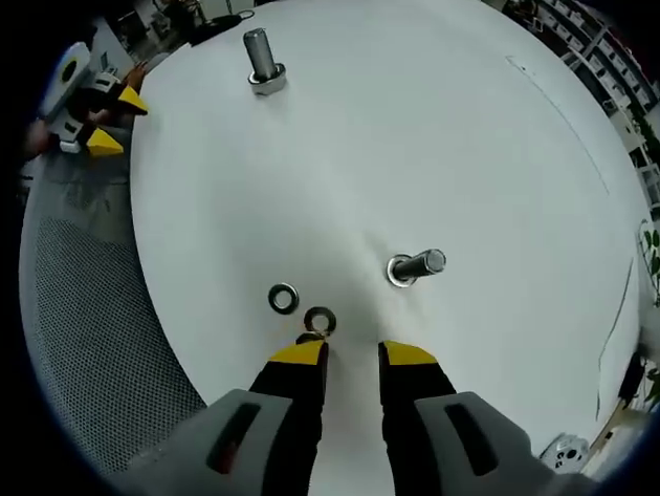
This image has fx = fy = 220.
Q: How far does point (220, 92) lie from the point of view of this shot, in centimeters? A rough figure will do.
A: 18
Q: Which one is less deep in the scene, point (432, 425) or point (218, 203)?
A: point (432, 425)
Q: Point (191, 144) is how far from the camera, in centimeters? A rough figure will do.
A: 17
